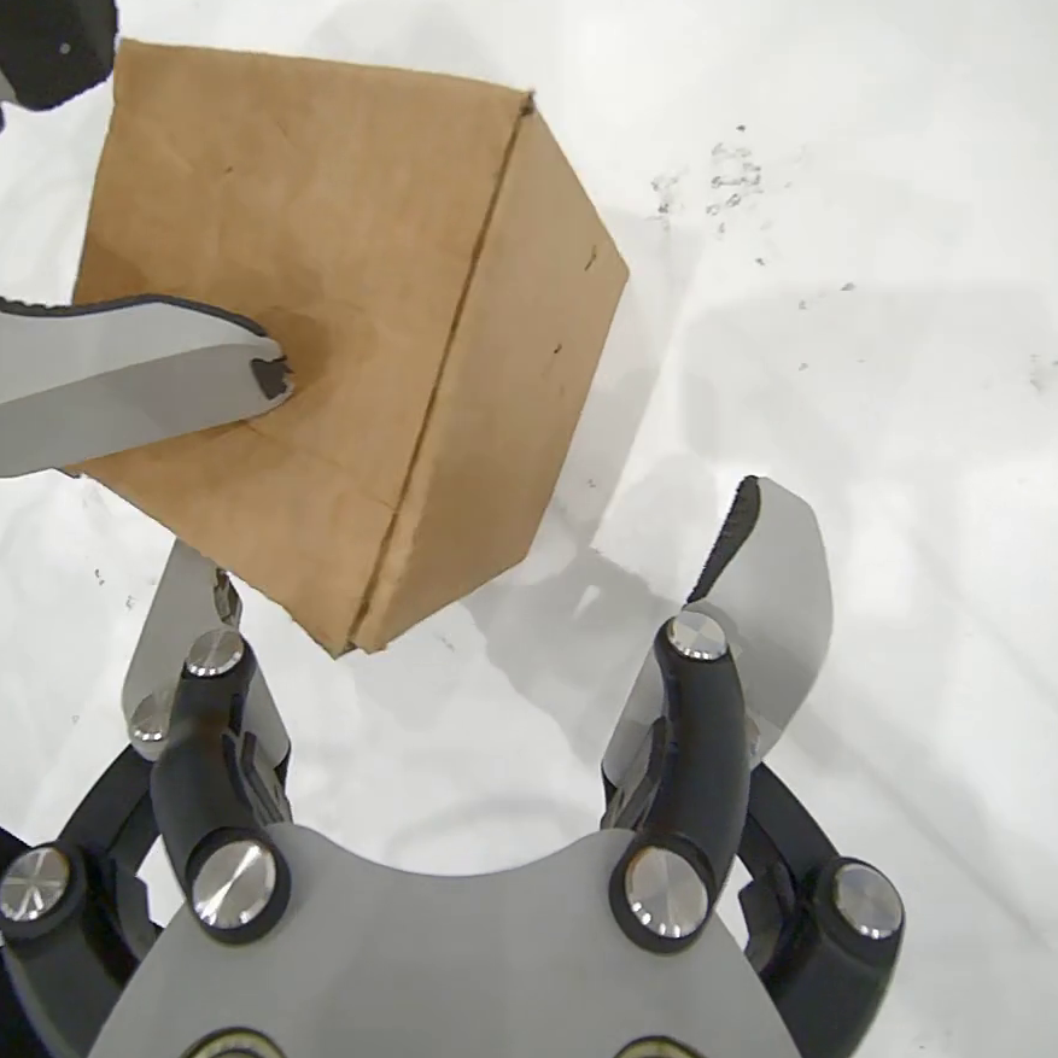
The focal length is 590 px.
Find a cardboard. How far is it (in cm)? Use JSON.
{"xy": [404, 227], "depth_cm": 8.0}
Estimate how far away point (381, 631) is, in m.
0.09
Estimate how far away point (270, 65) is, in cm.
8.7
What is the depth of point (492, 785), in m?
0.17
